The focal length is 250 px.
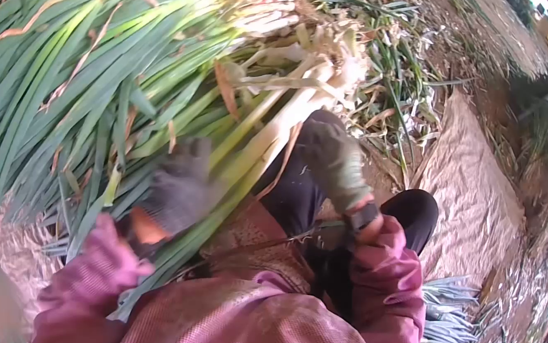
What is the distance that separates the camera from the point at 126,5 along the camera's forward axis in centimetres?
29.9

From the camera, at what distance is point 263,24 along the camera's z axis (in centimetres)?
53.9

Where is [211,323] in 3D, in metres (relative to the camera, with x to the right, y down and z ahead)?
(-0.057, 0.159, 0.223)

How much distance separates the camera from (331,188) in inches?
14.48

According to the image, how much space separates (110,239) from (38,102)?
24.8 cm

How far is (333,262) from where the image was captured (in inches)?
18.86

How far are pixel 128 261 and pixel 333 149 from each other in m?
0.309

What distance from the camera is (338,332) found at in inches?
9.34

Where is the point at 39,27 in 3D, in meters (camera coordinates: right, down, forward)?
(-0.355, -0.227, 0.218)

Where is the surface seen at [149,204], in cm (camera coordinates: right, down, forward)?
(-15.5, 4.3, 29.1)

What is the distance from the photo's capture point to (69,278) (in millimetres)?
223

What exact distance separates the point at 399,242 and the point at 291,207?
0.216 metres

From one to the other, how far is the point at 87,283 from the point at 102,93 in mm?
299

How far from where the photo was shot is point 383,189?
1.002m

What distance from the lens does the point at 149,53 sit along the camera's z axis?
1.218 ft

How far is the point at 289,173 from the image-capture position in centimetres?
46.5
